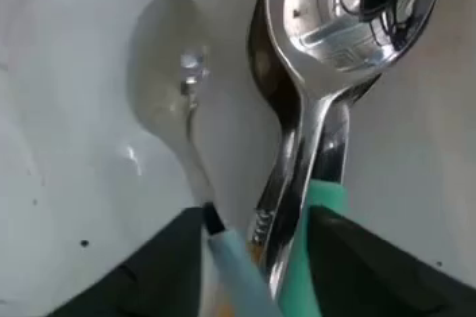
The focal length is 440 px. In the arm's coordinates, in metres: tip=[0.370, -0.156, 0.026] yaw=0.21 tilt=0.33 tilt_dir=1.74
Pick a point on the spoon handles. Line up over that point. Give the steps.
Spoon handles: pixel (267, 270)
Going straight down, the gripper lands at: (262, 229)
Error right in the image ≈ 0.001 m
Error up in the image ≈ -0.009 m
Image right, in the arm's axes = (cos(yaw), sin(yaw)) = (cos(0.21), sin(0.21)) = (0.978, 0.208)
Image up, in the arm's axes = (-sin(yaw), cos(yaw)) = (-0.208, 0.978)
Move = error right × image right + error up × image up = 0.001 × (0.978, 0.208) + (-0.009) × (-0.208, 0.978) = (0.003, -0.009) m
Target = tip + move = (0.370, -0.156) + (0.003, -0.009) = (0.373, -0.165) m
Length of the move = √(0.003² + (-0.009)²) = 0.009 m
Already lined up (within 0.02 m)? 0.009 < 0.02, so yes
